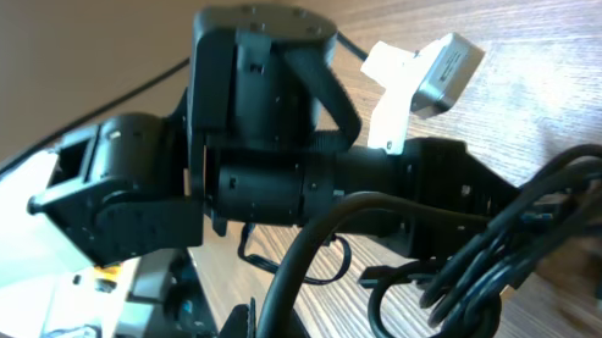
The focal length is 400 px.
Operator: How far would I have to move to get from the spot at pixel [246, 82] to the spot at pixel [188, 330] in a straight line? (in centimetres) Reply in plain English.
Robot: As the crow flies, the spot at pixel [246, 82] to the spot at pixel [188, 330] is 225.3 centimetres.
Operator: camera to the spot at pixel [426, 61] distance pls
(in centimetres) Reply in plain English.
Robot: The camera's distance to the spot at pixel [426, 61] comes out to 23.6 centimetres.
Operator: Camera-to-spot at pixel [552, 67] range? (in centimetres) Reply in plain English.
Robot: The spot at pixel [552, 67] appears at a camera distance of 30.5 centimetres.
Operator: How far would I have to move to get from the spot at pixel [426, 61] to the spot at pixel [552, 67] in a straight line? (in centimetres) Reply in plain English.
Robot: A straight line from the spot at pixel [426, 61] to the spot at pixel [552, 67] would be 13.1 centimetres long.
